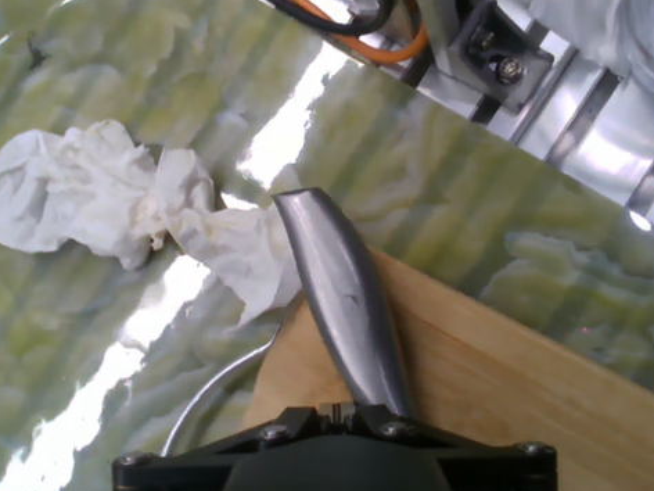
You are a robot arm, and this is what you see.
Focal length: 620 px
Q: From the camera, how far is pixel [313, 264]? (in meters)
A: Around 0.250 m
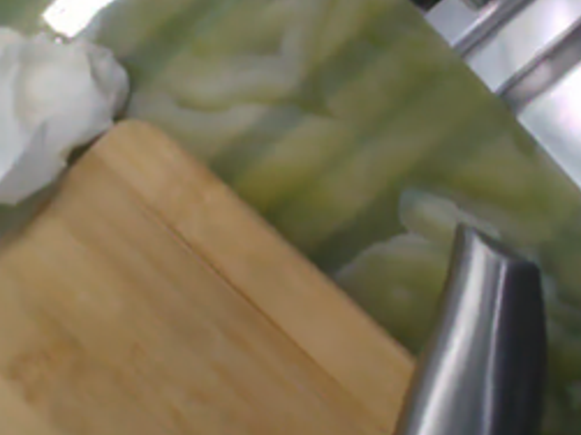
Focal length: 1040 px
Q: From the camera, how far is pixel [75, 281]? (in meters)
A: Around 0.280 m
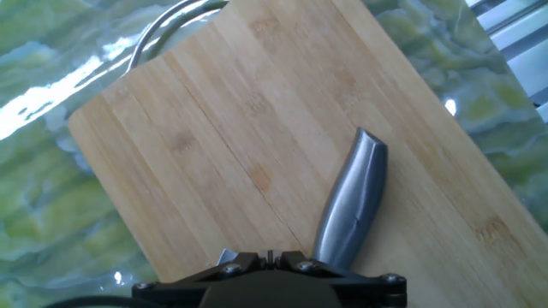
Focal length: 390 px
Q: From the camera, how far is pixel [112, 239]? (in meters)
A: Around 0.326 m
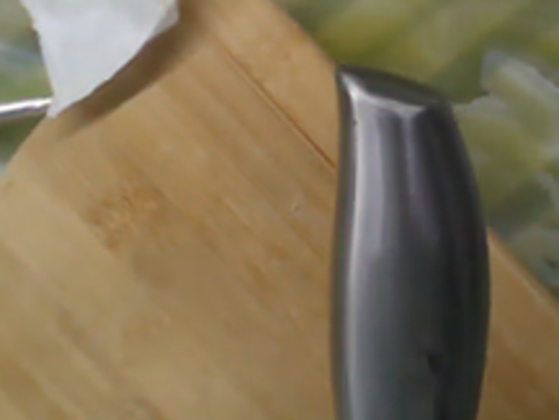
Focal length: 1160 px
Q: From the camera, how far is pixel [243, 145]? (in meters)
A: Around 0.317 m
